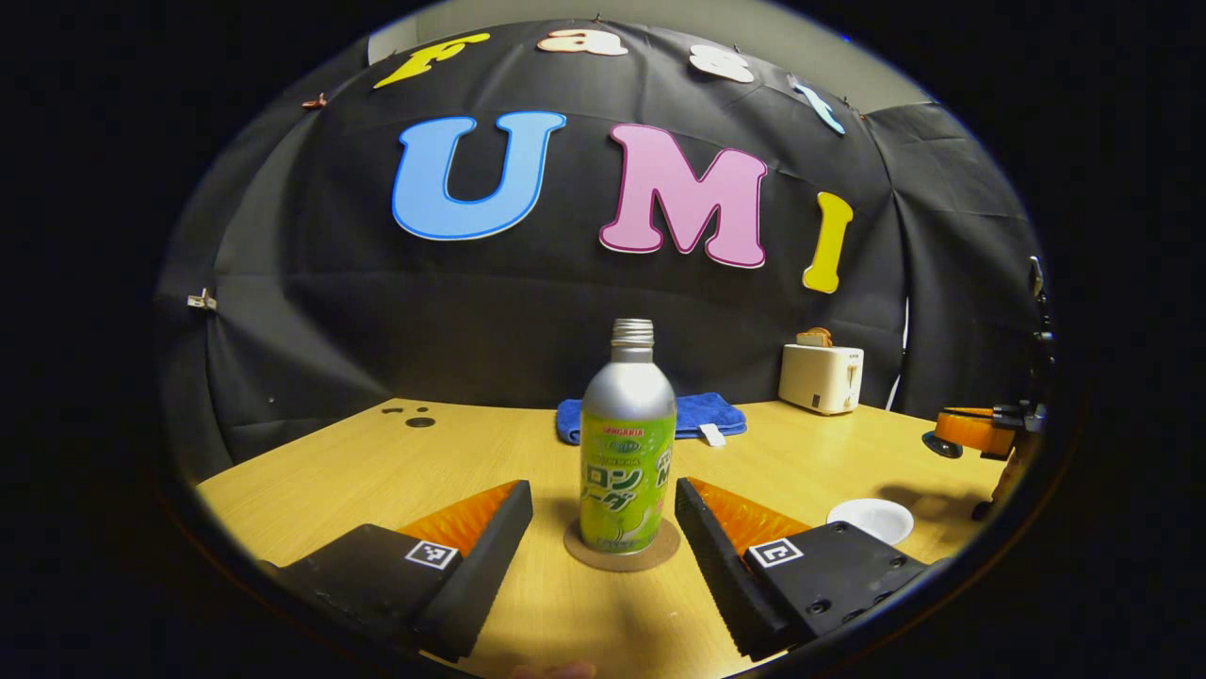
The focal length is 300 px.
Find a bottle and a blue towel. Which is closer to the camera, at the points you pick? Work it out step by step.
Bottle: at (627, 444), depth ≈ 15.5 cm
Blue towel: at (698, 416), depth ≈ 46.8 cm
Depths: 15.5 < 46.8
Answer: bottle
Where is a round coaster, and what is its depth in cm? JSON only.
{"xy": [623, 557], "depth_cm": 16.2}
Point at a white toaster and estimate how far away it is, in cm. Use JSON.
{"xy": [821, 378], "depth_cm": 50.5}
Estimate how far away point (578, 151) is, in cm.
39.3
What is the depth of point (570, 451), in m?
0.366
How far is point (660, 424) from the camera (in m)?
0.158
